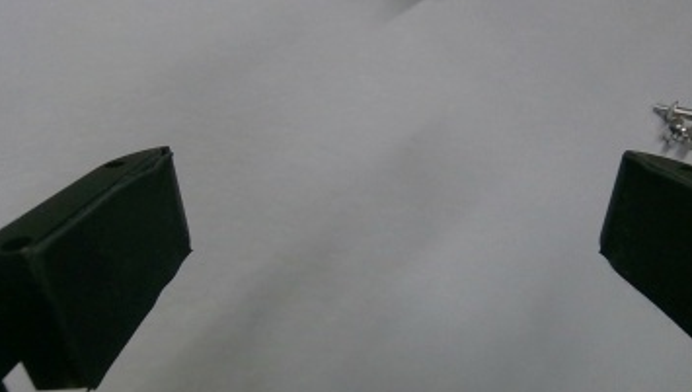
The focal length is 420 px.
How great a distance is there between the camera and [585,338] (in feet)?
0.501

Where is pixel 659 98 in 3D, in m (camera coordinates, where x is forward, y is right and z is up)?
(0.194, 0.151, 0.047)

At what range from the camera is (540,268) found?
16.1 cm

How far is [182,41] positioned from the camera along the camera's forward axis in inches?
7.19

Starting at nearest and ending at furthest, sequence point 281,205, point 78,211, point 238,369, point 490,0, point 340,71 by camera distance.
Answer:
point 78,211
point 238,369
point 281,205
point 340,71
point 490,0

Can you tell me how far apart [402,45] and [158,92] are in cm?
10.5

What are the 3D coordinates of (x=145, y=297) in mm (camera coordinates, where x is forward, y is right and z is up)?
(78, -36, -18)

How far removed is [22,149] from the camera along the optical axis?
161 mm

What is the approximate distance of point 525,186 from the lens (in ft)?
0.565

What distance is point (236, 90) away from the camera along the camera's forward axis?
17.6 cm

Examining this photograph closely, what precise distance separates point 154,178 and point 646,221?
9.2 cm

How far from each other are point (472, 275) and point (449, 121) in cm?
6.6

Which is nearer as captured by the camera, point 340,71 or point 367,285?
point 367,285

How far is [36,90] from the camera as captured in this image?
0.170 m

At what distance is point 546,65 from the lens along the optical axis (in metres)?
0.195

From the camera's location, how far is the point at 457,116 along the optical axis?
0.594 feet

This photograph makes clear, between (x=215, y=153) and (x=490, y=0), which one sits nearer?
(x=215, y=153)

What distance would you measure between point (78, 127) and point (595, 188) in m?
0.209

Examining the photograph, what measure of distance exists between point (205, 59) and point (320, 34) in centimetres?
5.0

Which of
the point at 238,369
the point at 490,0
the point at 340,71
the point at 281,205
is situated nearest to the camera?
the point at 238,369

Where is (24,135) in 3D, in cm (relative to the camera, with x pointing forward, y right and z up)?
(16.3, -11.9, 2.2)

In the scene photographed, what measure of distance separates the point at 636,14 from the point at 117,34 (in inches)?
9.76

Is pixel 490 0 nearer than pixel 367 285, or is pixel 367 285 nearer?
pixel 367 285
